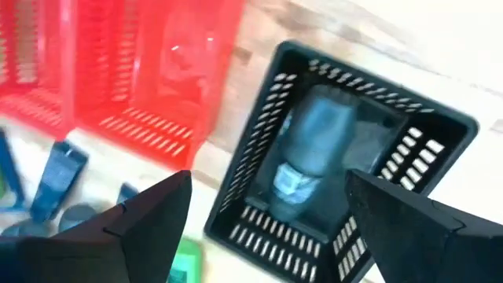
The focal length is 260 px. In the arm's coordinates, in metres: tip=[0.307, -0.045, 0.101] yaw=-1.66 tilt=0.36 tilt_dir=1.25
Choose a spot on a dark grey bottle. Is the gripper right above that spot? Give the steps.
Dark grey bottle: at (311, 153)
Where the gripper would land: (300, 143)
Offset right in the picture ≈ 0.008 m
Offset up in the picture ≈ -0.006 m
Picture right, in the arm's axes = (cos(yaw), sin(yaw)) = (cos(-1.66), sin(-1.66)) = (-0.089, -0.996)
Picture up, in the arm's axes = (-sin(yaw), cos(yaw)) = (0.996, -0.089)
Move = offset right × picture right + offset up × picture up = 0.008 × (-0.089, -0.996) + (-0.006) × (0.996, -0.089) = (-0.007, -0.007) m
Goal = tip + move = (0.307, -0.045) + (-0.007, -0.007) = (0.300, -0.052) m
Length of the move = √((-0.007)² + (-0.007)²) = 0.010 m
Lined up (within 0.02 m)? 0.010 < 0.02, so yes
